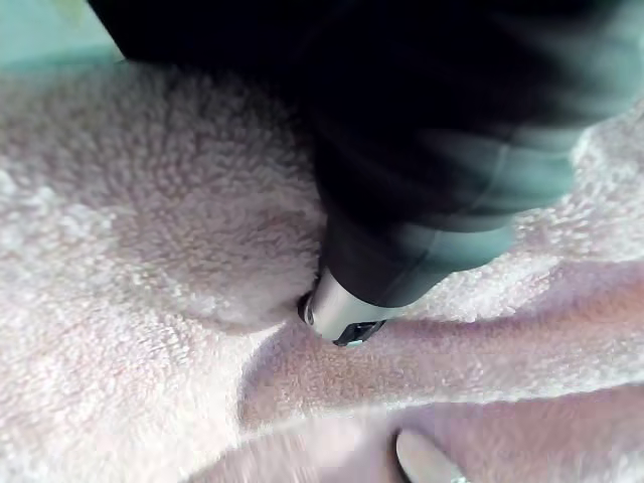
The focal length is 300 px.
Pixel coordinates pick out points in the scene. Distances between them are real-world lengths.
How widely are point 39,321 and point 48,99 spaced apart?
6.6cm

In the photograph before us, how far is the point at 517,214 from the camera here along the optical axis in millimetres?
90

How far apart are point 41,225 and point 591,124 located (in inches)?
5.57

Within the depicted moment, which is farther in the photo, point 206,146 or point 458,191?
point 206,146

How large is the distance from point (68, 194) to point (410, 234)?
0.098 metres

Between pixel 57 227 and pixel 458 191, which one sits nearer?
pixel 458 191

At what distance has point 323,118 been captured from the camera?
0.252 ft

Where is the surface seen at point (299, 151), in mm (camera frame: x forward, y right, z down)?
(91, -9, -30)

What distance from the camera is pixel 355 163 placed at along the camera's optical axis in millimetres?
77

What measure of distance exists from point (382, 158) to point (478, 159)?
0.066ft

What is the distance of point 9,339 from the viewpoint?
0.305ft

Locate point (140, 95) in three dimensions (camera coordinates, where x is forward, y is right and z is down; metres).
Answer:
(0.083, -0.052, -0.042)

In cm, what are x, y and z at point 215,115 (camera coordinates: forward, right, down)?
(8.7, -3.3, -3.9)

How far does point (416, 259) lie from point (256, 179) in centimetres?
5.3

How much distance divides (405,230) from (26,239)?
4.27 inches

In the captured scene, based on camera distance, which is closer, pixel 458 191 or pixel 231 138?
pixel 458 191

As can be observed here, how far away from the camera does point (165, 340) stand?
94mm

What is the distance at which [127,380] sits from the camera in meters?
0.096

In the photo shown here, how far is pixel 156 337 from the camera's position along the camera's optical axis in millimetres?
93

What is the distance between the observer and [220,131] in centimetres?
8.8

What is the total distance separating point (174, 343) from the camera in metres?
0.095
